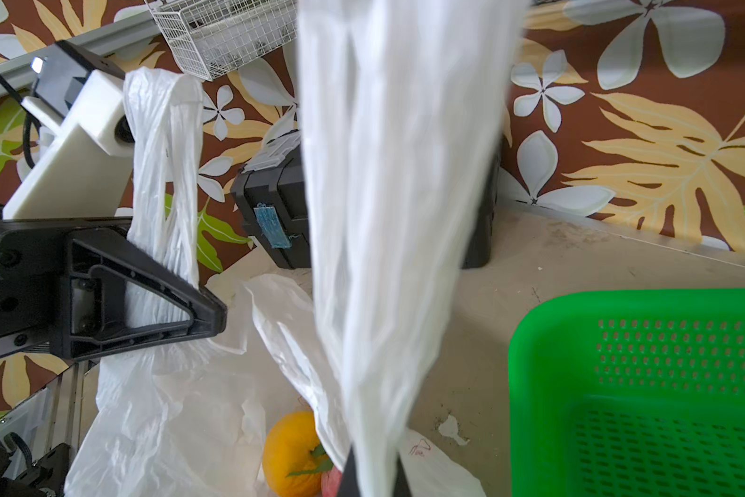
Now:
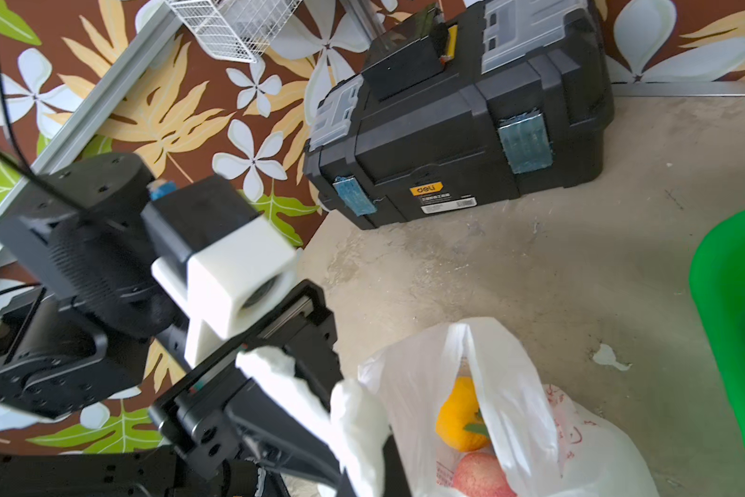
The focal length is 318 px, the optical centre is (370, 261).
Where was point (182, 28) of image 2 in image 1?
[159, 36]
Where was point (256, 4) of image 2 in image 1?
[225, 37]
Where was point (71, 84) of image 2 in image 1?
[22, 37]
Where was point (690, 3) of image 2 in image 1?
[566, 149]
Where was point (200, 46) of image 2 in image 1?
[172, 57]
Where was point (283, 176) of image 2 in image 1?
[221, 199]
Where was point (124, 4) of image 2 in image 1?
out of view
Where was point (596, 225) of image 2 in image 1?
[474, 305]
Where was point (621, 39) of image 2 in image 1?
[522, 166]
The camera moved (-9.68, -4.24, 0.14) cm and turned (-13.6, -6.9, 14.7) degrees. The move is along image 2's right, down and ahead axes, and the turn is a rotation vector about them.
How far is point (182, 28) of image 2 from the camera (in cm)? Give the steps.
Match in image 1: (159, 36)
Lens distortion: small, but non-square pixels can throw off triangulation
Estimated depth ≈ 50.5 cm
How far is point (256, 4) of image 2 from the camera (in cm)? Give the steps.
Match in image 1: (225, 37)
Lens distortion: small, but non-square pixels can throw off triangulation
Estimated depth ≈ 42.8 cm
